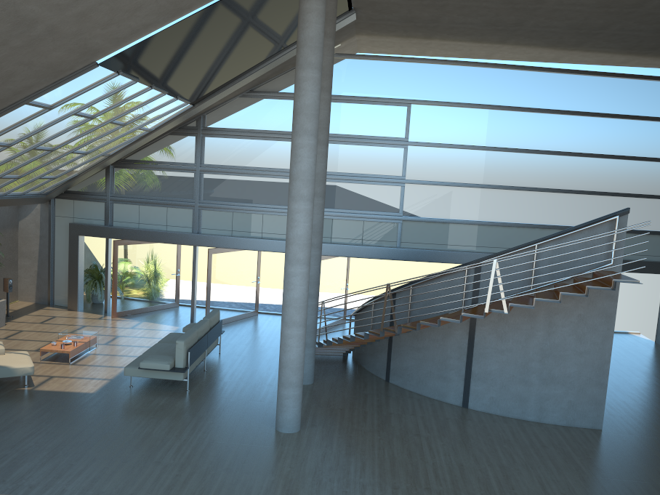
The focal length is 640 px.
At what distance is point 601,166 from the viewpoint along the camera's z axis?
15.9 m

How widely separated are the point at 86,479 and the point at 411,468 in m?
4.18

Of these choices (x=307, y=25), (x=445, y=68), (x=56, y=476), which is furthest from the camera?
(x=445, y=68)

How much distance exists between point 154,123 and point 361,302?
29.5 ft

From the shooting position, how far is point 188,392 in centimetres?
1106

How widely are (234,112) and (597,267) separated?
29.9ft

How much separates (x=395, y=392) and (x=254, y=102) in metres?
7.74

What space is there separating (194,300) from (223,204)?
8.29 ft

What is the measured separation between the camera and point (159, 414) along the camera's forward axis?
9.95 m

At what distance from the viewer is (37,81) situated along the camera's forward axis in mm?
8904

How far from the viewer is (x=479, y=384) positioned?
11.1m

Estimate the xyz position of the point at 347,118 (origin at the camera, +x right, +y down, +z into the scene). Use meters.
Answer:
(0.42, -3.04, 15.31)

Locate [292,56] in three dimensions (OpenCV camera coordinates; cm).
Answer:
(-79, -403, 1366)

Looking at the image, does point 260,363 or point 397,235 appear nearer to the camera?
point 260,363

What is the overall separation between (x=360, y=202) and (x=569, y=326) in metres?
6.37

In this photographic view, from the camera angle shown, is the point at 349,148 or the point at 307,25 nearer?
the point at 307,25

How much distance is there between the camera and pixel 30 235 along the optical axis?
1707 cm

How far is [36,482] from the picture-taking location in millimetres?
7575

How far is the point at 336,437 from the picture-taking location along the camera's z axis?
9559 millimetres

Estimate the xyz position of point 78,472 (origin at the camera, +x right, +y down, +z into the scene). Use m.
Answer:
(-3.13, 2.79, 7.90)

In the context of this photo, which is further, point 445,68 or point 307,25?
point 445,68

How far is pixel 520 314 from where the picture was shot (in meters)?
10.7

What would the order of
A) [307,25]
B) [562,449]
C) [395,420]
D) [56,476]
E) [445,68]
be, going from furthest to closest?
[445,68] → [395,420] → [562,449] → [307,25] → [56,476]
